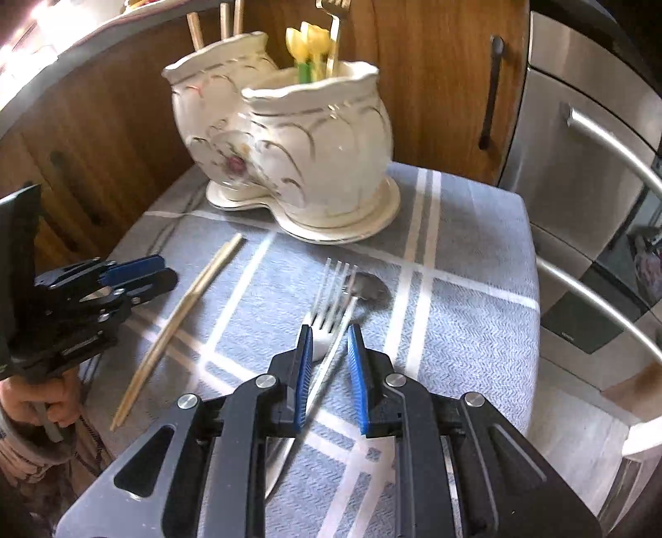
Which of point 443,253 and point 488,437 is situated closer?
point 488,437

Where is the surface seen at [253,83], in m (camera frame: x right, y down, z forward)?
(-0.048, -0.120, 0.126)

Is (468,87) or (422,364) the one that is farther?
(468,87)

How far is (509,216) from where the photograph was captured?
0.187 metres

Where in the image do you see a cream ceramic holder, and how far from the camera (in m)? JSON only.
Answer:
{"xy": [314, 137], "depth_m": 0.114}

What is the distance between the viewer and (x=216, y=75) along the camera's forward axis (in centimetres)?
11.6

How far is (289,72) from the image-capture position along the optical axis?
13.7cm

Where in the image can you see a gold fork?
[335,25]

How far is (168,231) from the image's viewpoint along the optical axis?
0.234m

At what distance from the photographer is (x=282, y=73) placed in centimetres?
13.5

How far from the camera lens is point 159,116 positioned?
11.54 inches

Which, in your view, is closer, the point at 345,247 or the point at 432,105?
the point at 345,247

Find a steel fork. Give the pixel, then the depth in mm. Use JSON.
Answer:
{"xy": [331, 285], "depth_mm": 172}

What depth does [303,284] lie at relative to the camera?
0.176 meters

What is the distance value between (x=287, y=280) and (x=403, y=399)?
5.00 inches

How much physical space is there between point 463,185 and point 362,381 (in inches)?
8.56

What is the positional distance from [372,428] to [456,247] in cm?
15.4

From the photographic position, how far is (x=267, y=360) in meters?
0.147

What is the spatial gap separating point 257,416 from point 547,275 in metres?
0.400

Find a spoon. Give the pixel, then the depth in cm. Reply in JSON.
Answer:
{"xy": [368, 285], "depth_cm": 16.4}

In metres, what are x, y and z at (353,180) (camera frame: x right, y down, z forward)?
(0.014, -0.051, 0.136)
